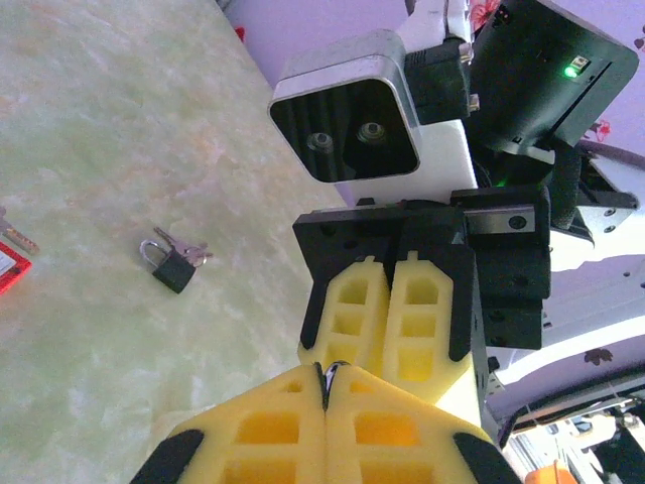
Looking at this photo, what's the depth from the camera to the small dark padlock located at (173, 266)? roughly 342 mm
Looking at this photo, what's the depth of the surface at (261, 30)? roughly 819 mm
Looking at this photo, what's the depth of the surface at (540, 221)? roughly 142 mm
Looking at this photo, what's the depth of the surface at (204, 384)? roughly 316 mm
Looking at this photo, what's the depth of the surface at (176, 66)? roughly 542 mm
